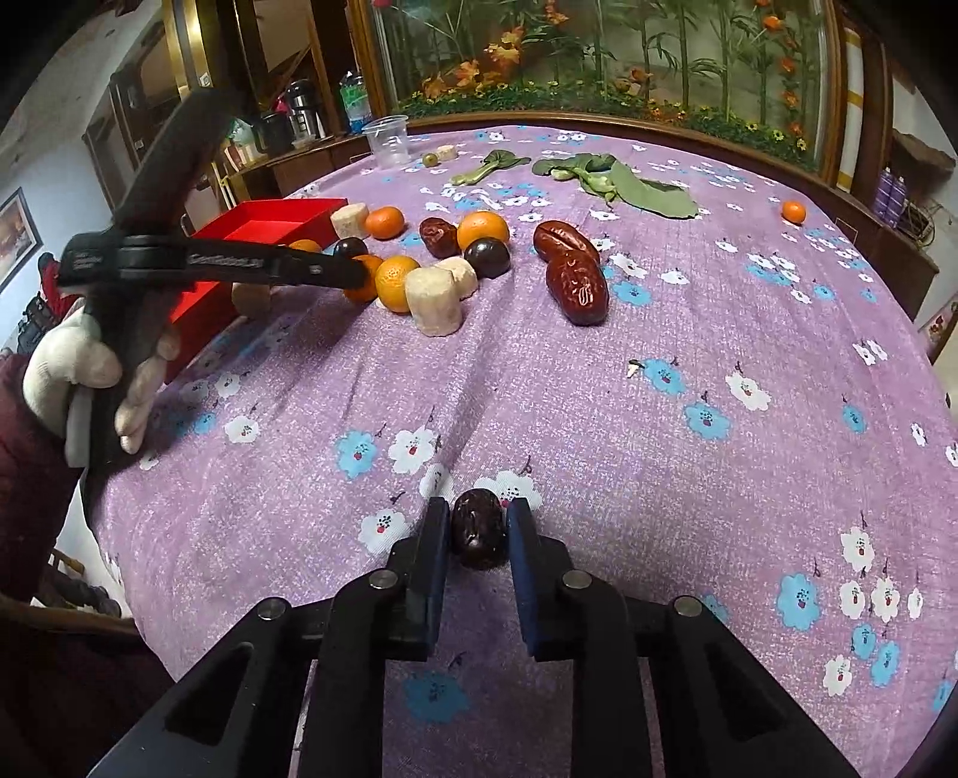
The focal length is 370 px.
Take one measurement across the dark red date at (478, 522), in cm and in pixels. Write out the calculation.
Physical size ≈ 2.7 cm
Edges: (478, 488), (478, 569)
Size in pixels = 569 - 488 = 81 px
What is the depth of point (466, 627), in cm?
10.6
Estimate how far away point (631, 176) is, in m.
0.32
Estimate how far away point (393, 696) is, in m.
0.09
